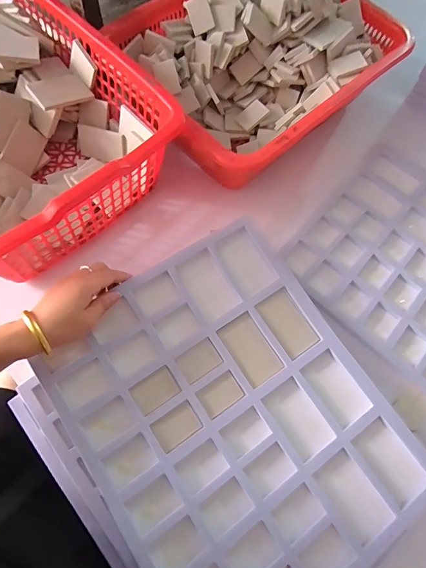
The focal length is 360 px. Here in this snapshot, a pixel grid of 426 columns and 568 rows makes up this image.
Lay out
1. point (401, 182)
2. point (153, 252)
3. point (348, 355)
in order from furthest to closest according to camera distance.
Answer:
1. point (401, 182)
2. point (153, 252)
3. point (348, 355)

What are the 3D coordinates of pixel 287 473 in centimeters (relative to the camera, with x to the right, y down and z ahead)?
(8.9, 22.7, 44.8)

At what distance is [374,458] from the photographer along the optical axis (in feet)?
1.526

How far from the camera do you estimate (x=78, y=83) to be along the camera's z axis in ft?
1.876

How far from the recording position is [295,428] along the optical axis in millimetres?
472

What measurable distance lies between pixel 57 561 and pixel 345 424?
370mm

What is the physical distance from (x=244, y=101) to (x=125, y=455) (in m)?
0.595

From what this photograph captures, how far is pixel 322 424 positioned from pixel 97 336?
307 mm

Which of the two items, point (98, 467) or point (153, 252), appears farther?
point (153, 252)

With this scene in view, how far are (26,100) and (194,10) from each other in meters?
0.313

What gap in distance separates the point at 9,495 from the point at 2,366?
0.152m

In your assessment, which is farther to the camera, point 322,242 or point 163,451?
point 322,242

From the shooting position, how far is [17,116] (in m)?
0.557

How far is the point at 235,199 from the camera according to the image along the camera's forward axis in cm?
60.9

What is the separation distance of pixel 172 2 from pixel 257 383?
0.641 m

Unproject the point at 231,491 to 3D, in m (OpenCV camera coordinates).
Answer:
(0.022, 0.242, 0.436)

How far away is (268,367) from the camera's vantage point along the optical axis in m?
0.486

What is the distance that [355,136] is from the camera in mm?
697

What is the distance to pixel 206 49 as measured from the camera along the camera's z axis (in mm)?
595

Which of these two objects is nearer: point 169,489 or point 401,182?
point 169,489

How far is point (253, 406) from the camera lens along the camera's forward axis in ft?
1.539

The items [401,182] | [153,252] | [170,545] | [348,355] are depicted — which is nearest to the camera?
[170,545]

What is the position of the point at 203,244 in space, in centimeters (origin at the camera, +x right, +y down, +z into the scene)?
(-1.4, -5.5, 50.1)
